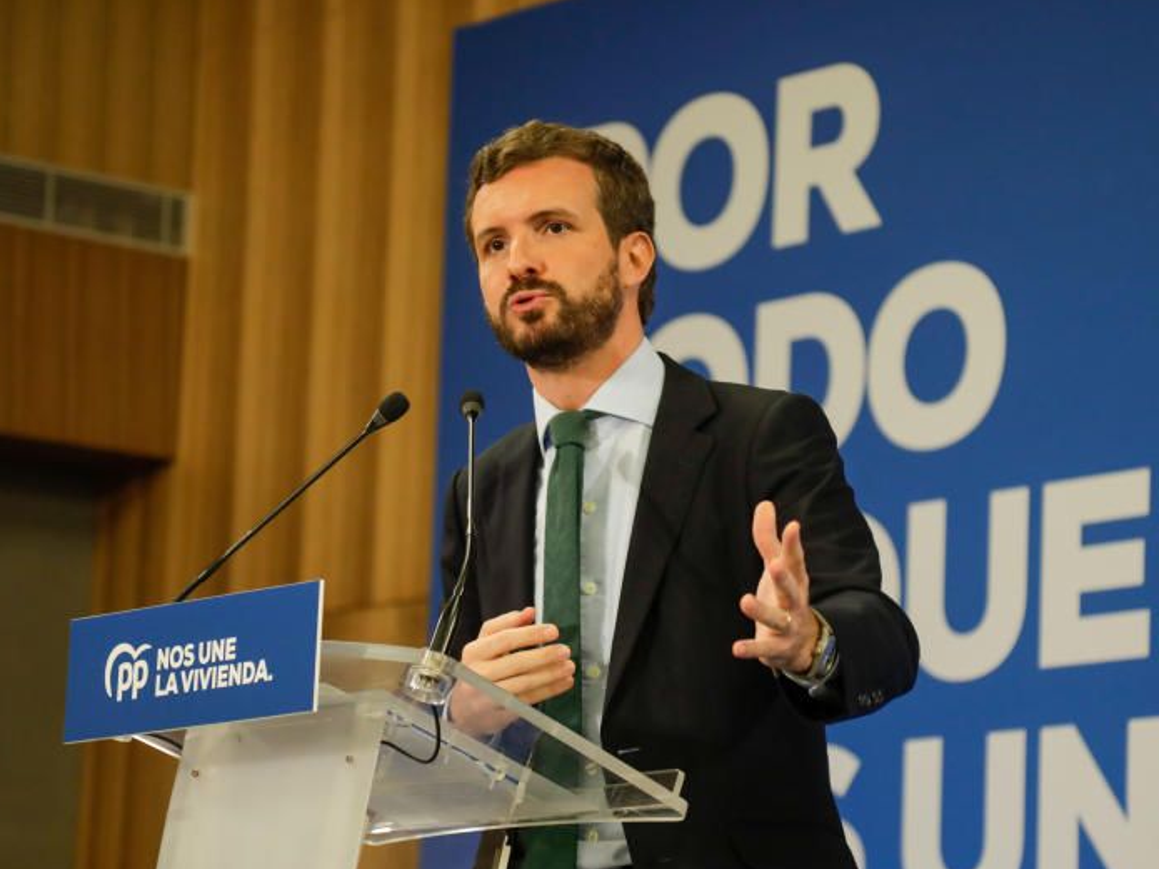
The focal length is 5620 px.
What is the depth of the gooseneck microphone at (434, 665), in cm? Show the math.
Edges: (484, 398), (424, 704)
Physical size across the line of sight: about 32.9 cm
Size in pixels = sqrt((484 - 424)^2 + (704 - 398)^2) = 312 px
Distance from the camera = focal length * physical size / size in pixels = 5620 * 32.9 / 312 = 592.6 cm
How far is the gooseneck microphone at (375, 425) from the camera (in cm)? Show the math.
Edges: (182, 601), (403, 391)
Physical size across the line of sight: about 35.9 cm
Size in pixels = sqrt((403 - 182)^2 + (601 - 391)^2) = 305 px
Distance from the camera = focal length * physical size / size in pixels = 5620 * 35.9 / 305 = 661.5 cm
